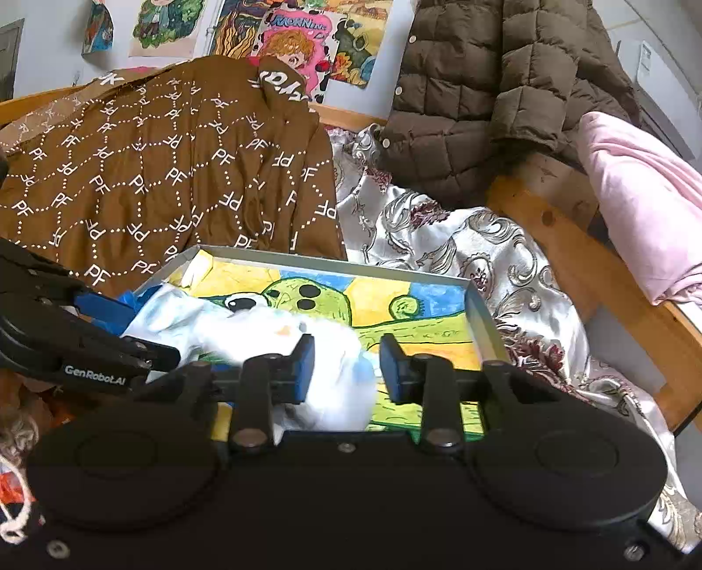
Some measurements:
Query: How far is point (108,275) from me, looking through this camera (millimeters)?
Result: 312 mm
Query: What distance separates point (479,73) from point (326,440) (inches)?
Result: 24.8 in
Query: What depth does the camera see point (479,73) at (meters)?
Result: 0.481 m
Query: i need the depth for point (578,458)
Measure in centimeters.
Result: 4.3 cm
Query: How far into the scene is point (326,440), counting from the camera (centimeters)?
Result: 5.7 cm
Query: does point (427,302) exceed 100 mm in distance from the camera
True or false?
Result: true
